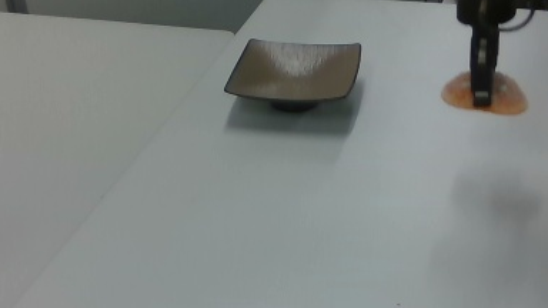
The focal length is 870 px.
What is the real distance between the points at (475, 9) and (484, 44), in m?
0.050
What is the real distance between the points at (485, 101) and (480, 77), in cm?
6.0
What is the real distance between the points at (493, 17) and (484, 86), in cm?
9.5
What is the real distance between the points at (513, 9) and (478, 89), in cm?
11.7
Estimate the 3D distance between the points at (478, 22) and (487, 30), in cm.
1.6
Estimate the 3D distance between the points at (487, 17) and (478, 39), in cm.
3.1
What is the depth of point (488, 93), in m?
1.193
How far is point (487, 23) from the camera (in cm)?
111.4
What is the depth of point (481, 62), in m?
1.120
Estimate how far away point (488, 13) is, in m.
1.106
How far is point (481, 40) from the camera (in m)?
1.131
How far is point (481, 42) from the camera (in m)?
1.131
